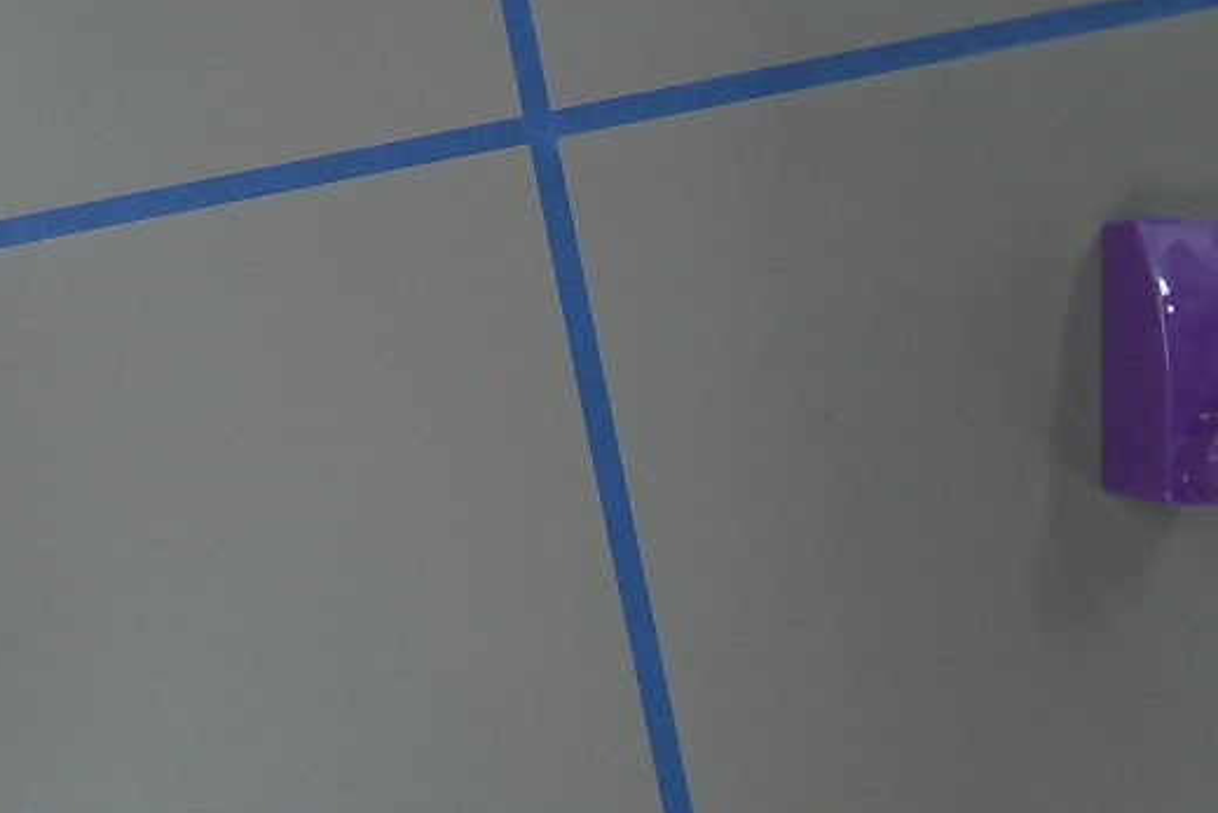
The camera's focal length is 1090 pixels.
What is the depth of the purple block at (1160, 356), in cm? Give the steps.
Actual span ≈ 9.3 cm
Edge pixels: (1160, 221), (1160, 500)
Span in the image = 500 - 221 = 279 px
Distance = focal length · actual span / span in the image = 1090 · 9.3 / 279 = 36.3 cm
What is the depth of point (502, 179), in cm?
38.9
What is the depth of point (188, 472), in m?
0.386
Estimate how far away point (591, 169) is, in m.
0.389
